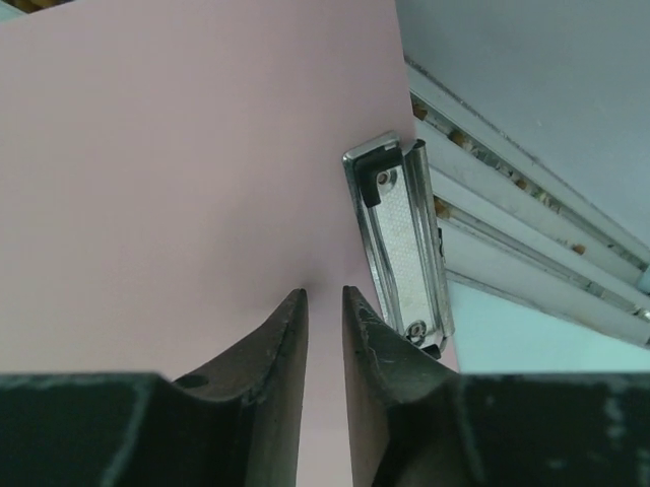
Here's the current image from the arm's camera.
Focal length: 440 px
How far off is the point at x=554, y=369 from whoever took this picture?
27 cm, roughly.

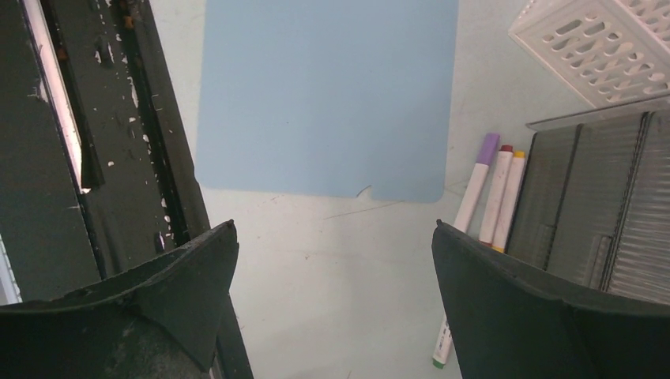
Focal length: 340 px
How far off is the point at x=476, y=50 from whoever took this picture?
31 cm, roughly.

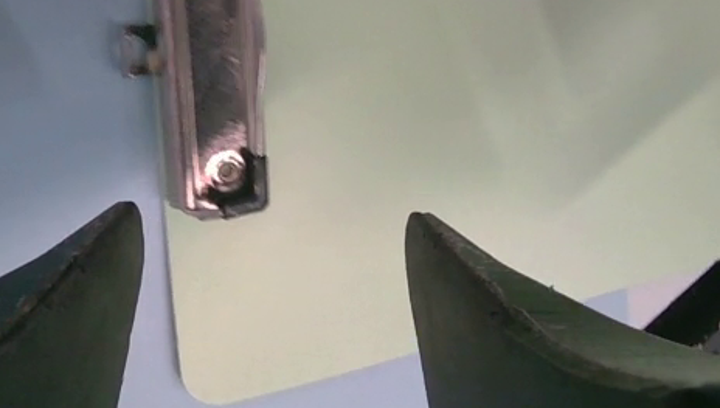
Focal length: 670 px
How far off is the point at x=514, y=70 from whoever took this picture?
24 cm, roughly.

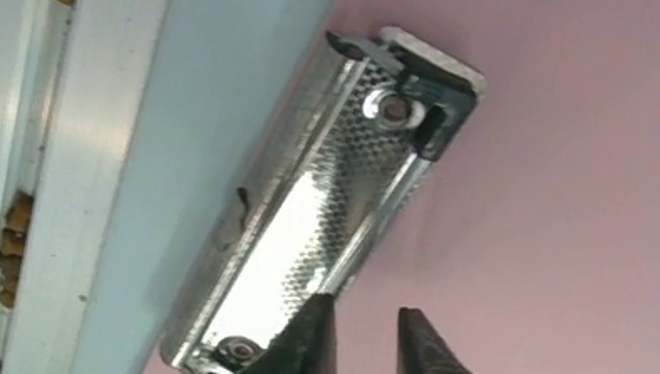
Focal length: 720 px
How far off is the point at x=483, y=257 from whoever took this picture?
15 cm, roughly.

